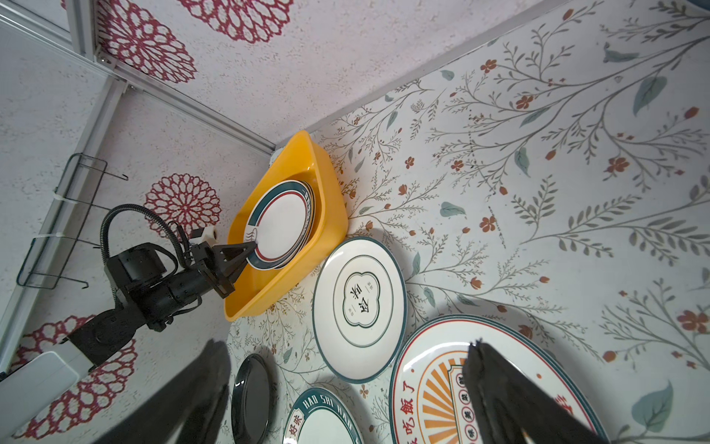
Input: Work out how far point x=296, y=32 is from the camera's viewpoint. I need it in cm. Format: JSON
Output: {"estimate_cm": 41.9}
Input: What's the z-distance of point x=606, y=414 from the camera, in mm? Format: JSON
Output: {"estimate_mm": 179}
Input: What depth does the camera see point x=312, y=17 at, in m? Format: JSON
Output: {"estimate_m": 0.390}
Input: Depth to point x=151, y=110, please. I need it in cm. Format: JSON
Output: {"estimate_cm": 60.9}
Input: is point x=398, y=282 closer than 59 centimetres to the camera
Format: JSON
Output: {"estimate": true}
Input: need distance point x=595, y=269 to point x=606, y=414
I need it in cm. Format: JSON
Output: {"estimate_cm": 9.8}
